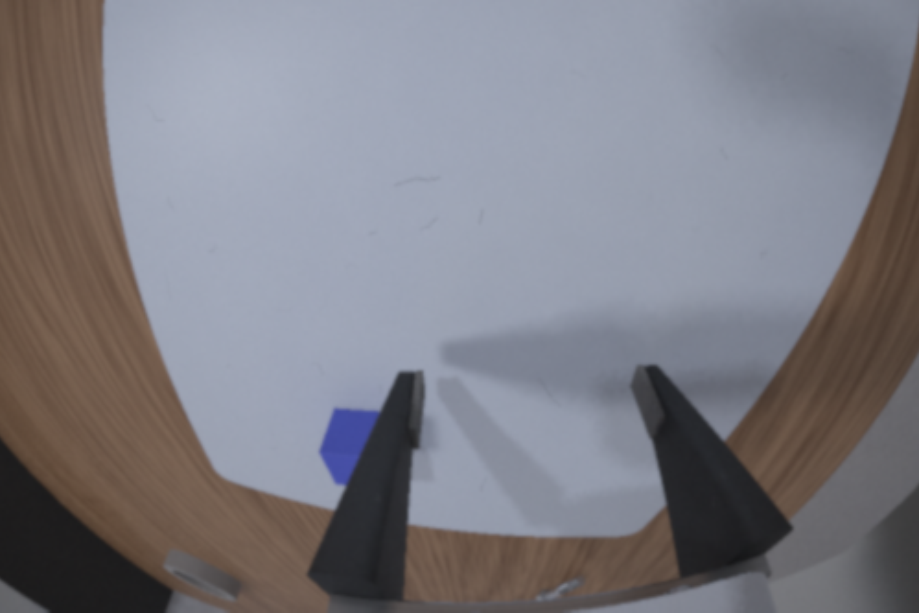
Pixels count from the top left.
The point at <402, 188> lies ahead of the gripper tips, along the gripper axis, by 1.3 centimetres.
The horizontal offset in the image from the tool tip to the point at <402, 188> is 3.5 centimetres left.
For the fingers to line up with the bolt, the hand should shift 4.9 centimetres right.
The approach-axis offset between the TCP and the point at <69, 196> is 2.1 centimetres.
